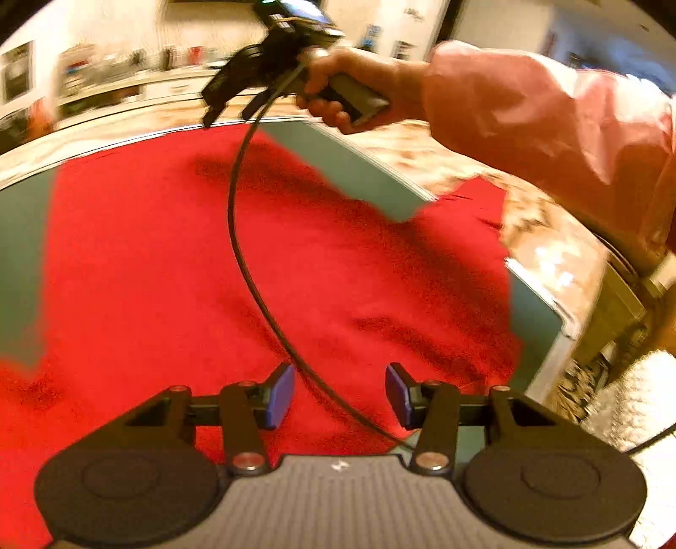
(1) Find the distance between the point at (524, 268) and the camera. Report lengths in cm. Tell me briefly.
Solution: Maybe 38.3 centimetres.
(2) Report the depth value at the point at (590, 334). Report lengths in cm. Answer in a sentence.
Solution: That's 95.8 centimetres.
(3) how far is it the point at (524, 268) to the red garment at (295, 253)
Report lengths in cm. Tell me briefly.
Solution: About 31.2 centimetres apart.
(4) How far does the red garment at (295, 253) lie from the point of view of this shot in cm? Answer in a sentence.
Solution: Its depth is about 26.8 centimetres.
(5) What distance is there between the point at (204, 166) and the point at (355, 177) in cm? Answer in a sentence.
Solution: My estimate is 20.1 centimetres.
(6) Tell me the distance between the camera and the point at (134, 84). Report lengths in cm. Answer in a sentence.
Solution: It's 121.0 centimetres away.
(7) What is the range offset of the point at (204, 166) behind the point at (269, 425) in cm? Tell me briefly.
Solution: About 24.7 centimetres.
